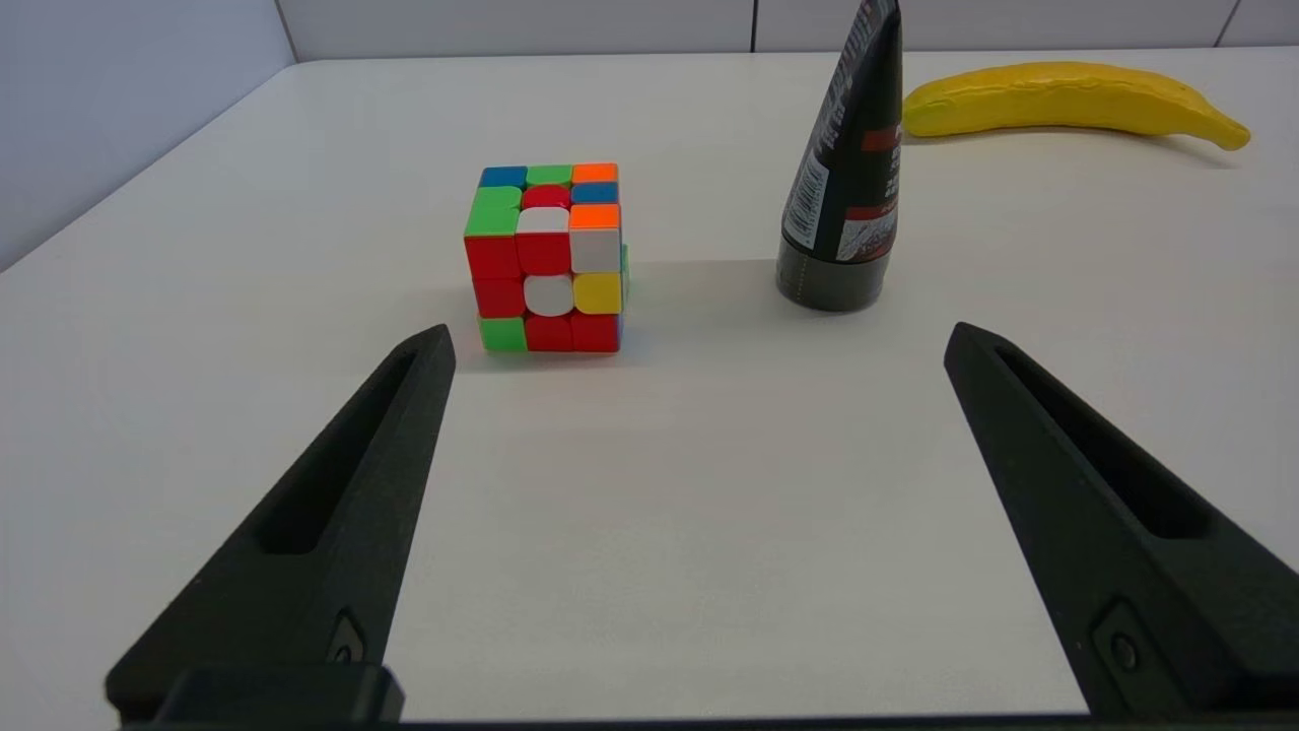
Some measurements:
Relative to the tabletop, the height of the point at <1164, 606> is 0.11 m.
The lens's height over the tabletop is 0.17 m.
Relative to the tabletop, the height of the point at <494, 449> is 0.00 m.
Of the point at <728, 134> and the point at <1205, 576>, the point at <728, 134> is lower.
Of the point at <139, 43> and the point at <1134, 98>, the point at <1134, 98> is lower.
